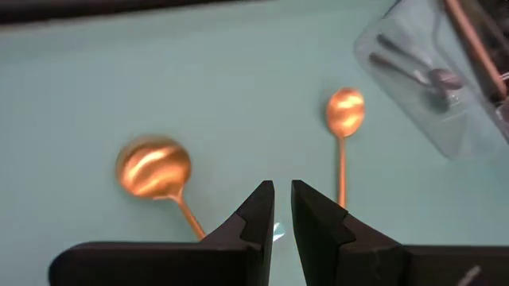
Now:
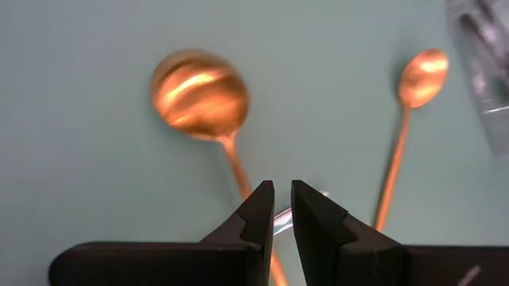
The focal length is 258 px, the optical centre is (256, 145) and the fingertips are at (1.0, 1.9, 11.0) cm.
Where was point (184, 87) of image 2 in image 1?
[142, 165]
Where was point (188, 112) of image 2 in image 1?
[147, 182]
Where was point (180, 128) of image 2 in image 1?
[142, 195]
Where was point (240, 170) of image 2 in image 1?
[191, 218]
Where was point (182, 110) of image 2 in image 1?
[142, 181]
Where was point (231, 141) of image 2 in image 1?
[178, 197]
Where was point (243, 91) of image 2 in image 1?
[188, 159]
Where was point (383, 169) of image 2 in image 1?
[333, 192]
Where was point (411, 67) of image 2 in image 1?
[332, 105]
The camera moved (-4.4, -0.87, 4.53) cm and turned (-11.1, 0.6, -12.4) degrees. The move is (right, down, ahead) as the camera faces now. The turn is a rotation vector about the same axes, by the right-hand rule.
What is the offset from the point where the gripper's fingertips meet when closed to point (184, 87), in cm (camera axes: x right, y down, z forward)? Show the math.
In image 1: (142, 165)
Lens distortion: small
Corrected for the turn = (142, 165) rotated by (11.1, -0.6, 12.4) degrees = (141, 89)
Parallax in x = 141 - 184 = -43 px
Pixels from centre = 141 - 256 = -115 px
Depth = (focal length · move right - pixels from centre · move ahead) / parallax = (258 · (-4.4) - (-115) · 4.53) / (-43) = (-1135.2 - (-520.95)) / (-43) = -614.25 / (-43) = 14.3 cm
Right of the camera = (x - centre x) · depth / focal length = (184 - 256) · 14.3 / 258 = -4.0 cm
Down from the camera = (y - centre y) · depth / focal length = (87 - 145) · 14.3 / 258 = -3.2 cm
Offset = (right, down, depth) - fingertips = (-4.0, -3.2, 14.3) - (1.0, 1.9, 11.0) = (-5.0, -5.1, 3.3) cm
Would closing now pinch that exact spot? no
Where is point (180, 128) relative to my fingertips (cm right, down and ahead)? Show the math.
In image 1: (142, 195)
Lens distortion: small
Corrected for the turn = (142, 195) rotated by (11.1, -0.6, 12.4) degrees = (137, 119)
Parallax in x = 137 - 180 = -43 px
Pixels from centre = 137 - 256 = -119 px
Depth = (focal length · move right - pixels from centre · move ahead) / parallax = (258 · (-4.4) - (-119) · 4.53) / (-43) = (-1135.2 - (-539.07)) / (-43) = -596.13 / (-43) = 13.9 cm
Right of the camera = (x - centre x) · depth / focal length = (180 - 256) · 13.9 / 258 = -4.1 cm
Down from the camera = (y - centre y) · depth / focal length = (128 - 145) · 13.9 / 258 = -0.9 cm
Offset = (right, down, depth) - fingertips = (-4.1, -0.9, 13.9) - (1.0, 1.9, 11.0) = (-5.1, -2.8, 2.9) cm
Would closing now pinch that exact spot? no
